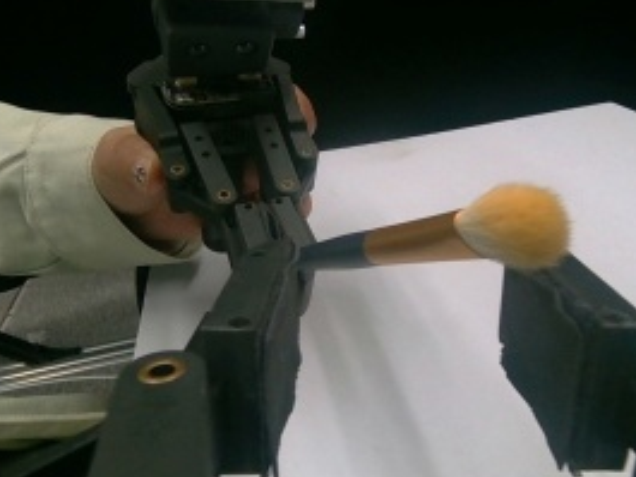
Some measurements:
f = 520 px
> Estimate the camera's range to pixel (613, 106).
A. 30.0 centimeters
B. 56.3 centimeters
B
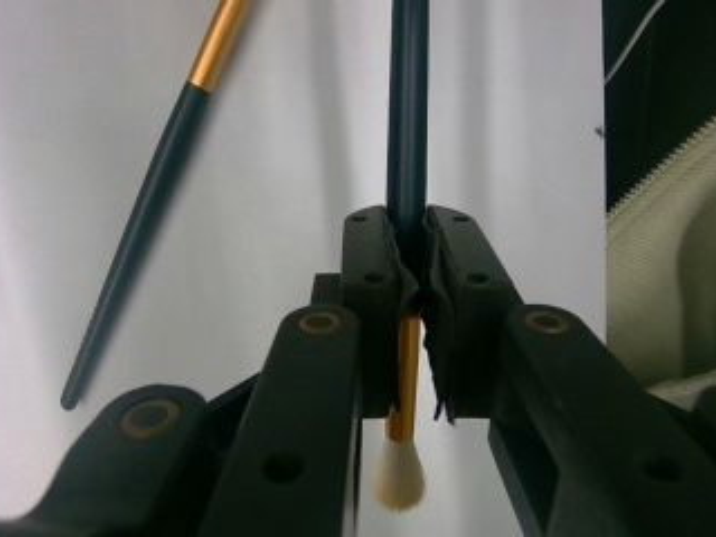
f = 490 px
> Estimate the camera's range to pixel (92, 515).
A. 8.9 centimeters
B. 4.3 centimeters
B
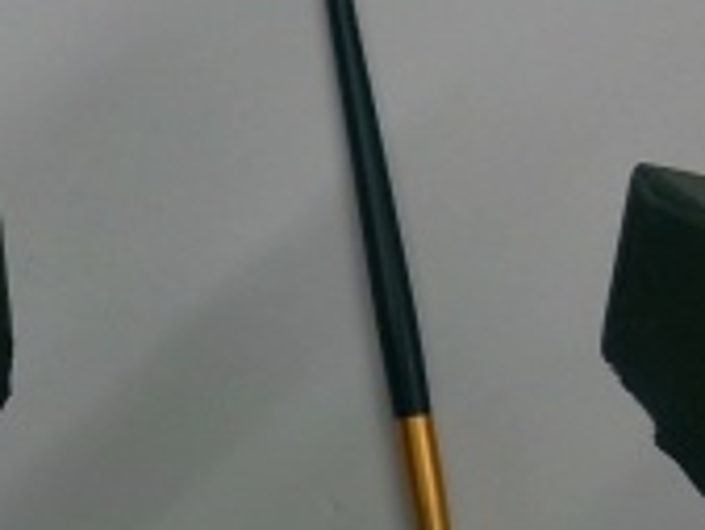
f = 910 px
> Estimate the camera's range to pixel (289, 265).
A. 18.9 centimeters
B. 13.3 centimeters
A
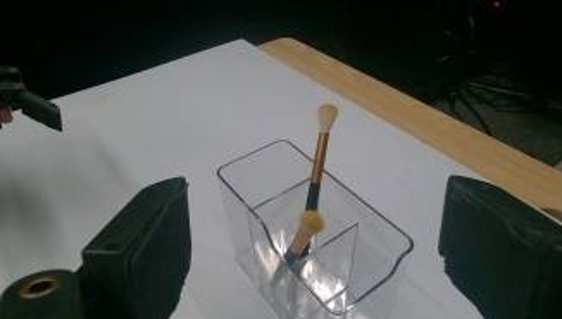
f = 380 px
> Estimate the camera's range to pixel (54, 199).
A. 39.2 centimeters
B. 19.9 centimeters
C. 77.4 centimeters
A
